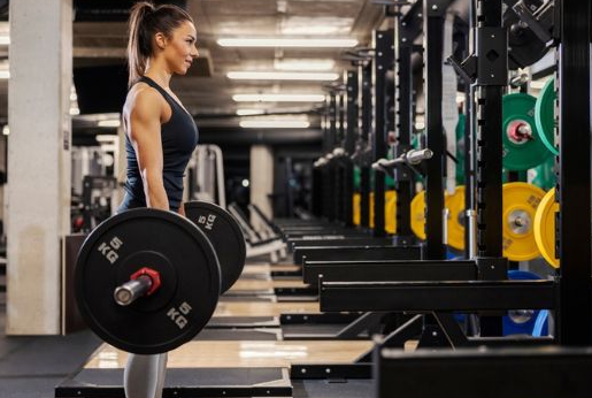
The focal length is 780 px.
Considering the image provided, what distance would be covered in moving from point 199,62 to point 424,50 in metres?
4.75

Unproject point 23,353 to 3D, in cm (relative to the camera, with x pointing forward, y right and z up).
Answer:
(416, -145, -82)

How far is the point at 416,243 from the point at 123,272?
323 cm

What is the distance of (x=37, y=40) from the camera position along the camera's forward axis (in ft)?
15.2

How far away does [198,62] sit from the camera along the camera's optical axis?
8.02 meters

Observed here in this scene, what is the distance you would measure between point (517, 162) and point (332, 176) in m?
5.01

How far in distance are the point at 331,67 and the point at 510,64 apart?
6.40 meters

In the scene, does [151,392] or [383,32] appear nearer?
[151,392]

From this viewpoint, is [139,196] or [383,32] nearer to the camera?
[139,196]

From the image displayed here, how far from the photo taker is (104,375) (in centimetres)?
347

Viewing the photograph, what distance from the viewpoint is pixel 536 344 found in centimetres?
261

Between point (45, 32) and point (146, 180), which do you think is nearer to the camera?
point (146, 180)

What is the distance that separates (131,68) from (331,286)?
88 cm

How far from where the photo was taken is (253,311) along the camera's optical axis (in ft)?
18.5

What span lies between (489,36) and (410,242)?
6.26ft

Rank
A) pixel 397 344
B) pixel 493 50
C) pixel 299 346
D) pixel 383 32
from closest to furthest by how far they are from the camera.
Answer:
pixel 493 50
pixel 397 344
pixel 299 346
pixel 383 32

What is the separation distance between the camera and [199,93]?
11.4 metres

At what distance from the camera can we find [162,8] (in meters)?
2.24

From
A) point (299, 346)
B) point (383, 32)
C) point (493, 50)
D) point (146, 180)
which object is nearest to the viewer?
point (146, 180)

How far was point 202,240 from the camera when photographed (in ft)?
6.26

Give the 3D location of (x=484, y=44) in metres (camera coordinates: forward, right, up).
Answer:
(2.59, 0.63, 0.52)

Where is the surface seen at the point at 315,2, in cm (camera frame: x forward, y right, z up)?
(639, 16, 162)

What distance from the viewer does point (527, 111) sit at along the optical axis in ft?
11.5
